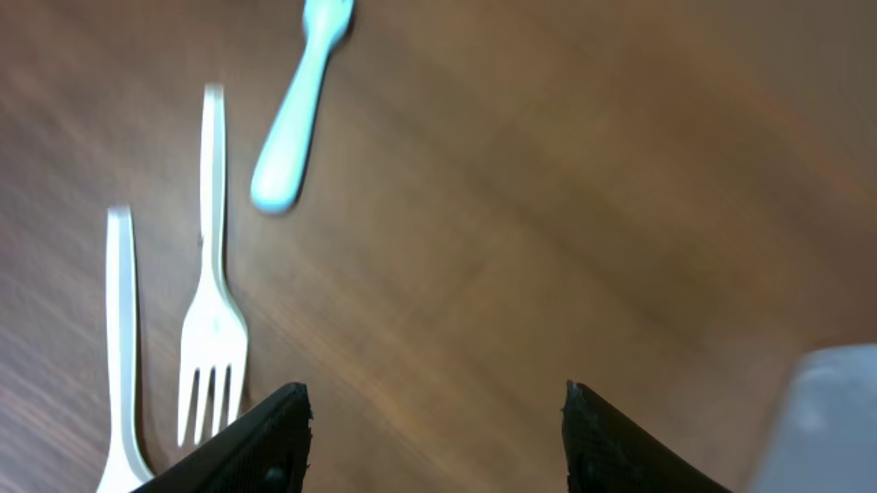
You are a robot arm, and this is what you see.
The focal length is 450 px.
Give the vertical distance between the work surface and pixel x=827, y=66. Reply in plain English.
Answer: Its height is 1.8 cm.
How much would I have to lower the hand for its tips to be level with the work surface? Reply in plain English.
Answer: The drop is 11.2 cm.
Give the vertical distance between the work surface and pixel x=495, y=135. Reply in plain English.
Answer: It's 0.0 cm up.
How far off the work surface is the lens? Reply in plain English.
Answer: It's 21.0 cm up.
